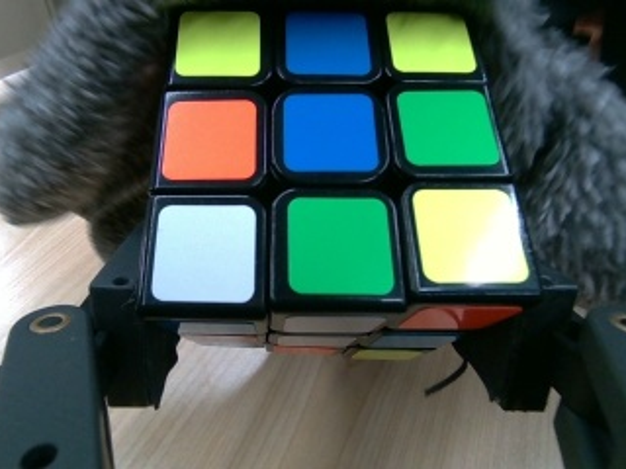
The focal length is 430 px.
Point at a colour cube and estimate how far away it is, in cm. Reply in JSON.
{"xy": [337, 239], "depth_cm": 7.1}
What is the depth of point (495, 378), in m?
0.083
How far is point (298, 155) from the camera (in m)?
0.077
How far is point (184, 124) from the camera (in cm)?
7.9
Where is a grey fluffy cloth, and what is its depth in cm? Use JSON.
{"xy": [593, 155], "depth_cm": 10.7}
